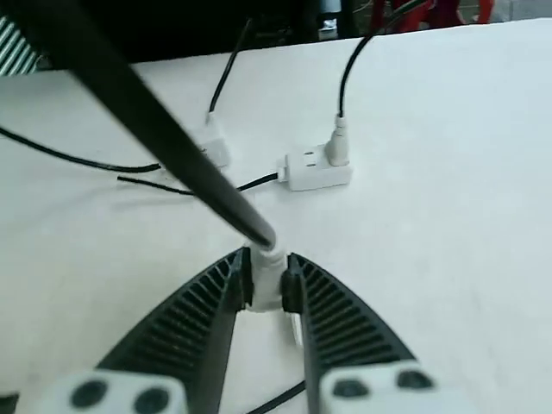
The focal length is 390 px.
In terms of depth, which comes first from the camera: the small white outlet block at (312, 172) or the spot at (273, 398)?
The spot at (273, 398), it seems.
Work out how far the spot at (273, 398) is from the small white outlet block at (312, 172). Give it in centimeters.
Around 15.2 centimetres, point to point.
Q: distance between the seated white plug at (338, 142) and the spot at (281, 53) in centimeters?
They're about 16.9 centimetres apart.
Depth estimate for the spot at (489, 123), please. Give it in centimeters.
The camera is 31.3 centimetres from the spot at (489, 123).
